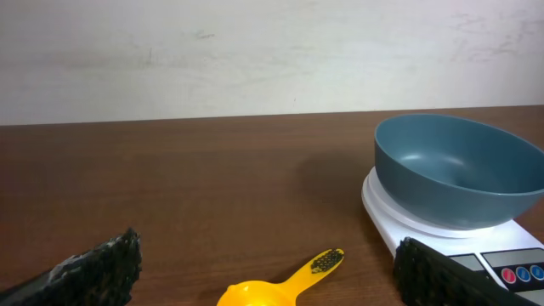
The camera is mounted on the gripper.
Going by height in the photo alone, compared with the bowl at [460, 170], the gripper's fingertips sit lower.
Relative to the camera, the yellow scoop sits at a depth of 22.7 cm.
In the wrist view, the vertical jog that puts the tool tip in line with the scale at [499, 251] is 13.7 cm down.
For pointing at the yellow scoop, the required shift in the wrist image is down.
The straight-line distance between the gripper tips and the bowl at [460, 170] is 35.4 cm.
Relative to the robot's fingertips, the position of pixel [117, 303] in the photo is lower.
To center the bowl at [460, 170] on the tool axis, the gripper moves 24.2 cm right and 10.3 cm down.
